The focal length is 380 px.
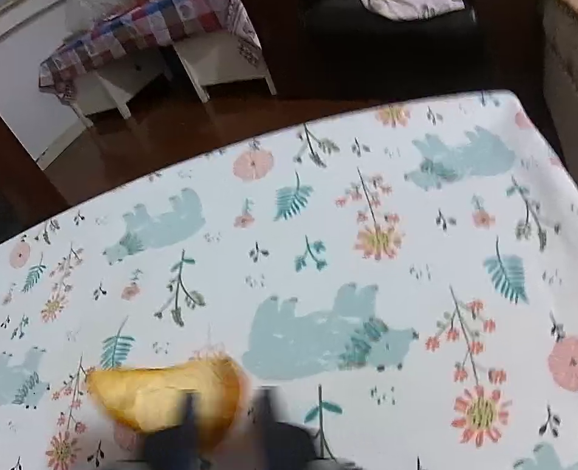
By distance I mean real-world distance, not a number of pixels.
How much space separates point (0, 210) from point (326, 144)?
1.198 meters

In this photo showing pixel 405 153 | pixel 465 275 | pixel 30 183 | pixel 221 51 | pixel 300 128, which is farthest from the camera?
pixel 221 51

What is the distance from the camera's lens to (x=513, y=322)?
0.417 feet

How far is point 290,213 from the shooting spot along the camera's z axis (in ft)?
0.635

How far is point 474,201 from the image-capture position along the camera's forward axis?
6.74 inches

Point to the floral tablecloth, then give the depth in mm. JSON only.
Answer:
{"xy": [476, 259], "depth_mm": 150}

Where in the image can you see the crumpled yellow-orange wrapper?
(166, 396)

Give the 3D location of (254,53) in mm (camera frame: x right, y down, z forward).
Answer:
(-99, -677, 1274)

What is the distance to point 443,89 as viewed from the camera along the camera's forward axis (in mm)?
1074

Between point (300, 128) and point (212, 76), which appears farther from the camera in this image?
point (212, 76)

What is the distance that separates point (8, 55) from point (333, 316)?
2.260 meters

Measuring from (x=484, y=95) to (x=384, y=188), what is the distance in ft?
0.382

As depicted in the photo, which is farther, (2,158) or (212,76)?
(212,76)

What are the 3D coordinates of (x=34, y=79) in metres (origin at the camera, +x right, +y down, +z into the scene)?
(-1.368, -0.970, 1.658)

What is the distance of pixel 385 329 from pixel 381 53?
3.759ft

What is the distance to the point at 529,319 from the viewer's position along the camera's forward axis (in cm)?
12.6

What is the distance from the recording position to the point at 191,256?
7.51 inches

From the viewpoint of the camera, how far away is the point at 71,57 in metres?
1.556

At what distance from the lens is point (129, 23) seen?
133.0cm
